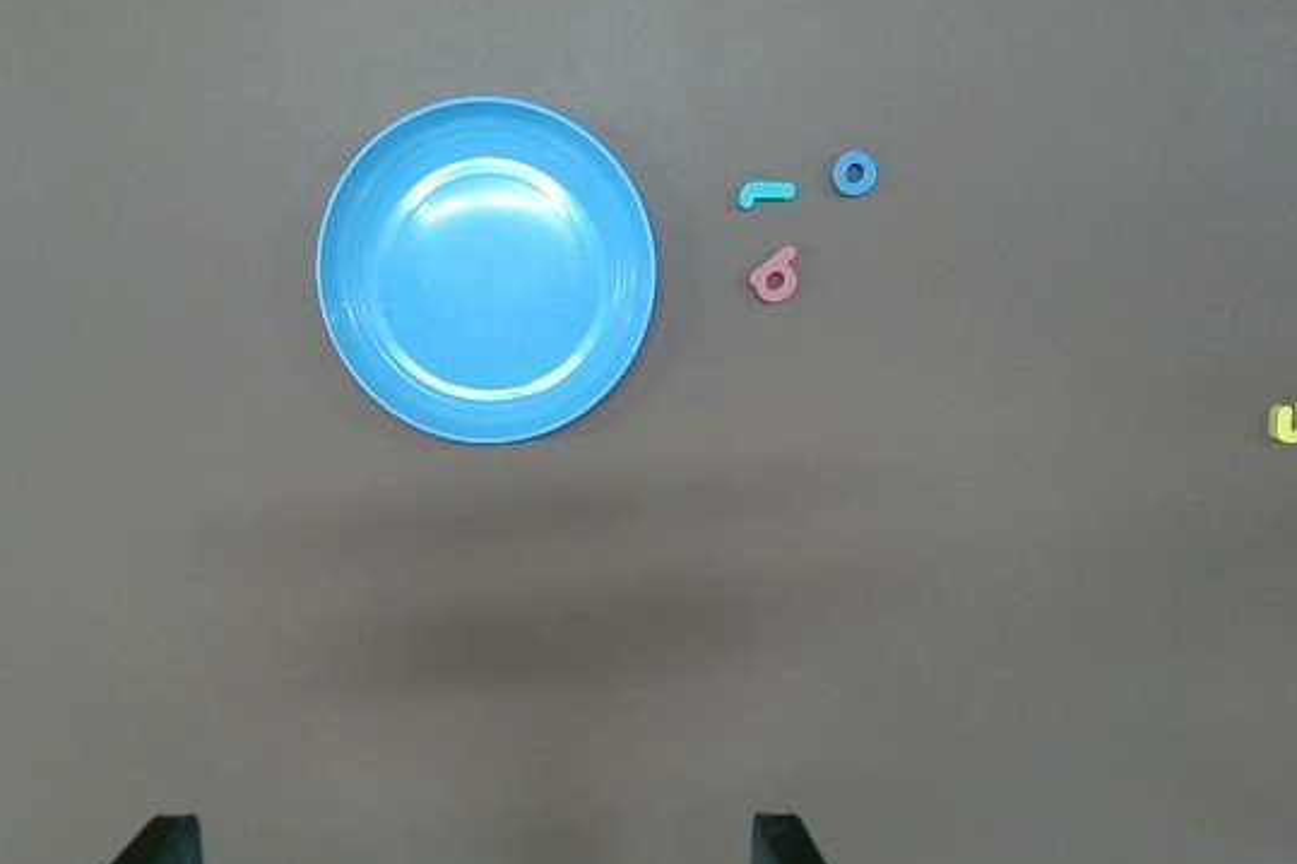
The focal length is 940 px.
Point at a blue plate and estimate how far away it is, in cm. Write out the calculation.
Location: (487, 244)
Edges: (486, 99), (486, 441)
Apparent size = 441 - 99 = 342 px
Actual size: about 19.7 cm
Distance = focal length * actual size / apparent size = 940 * 19.7 / 342 = 54.1 cm
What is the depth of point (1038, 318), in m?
0.568
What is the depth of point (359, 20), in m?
0.533
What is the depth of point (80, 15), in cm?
53.4
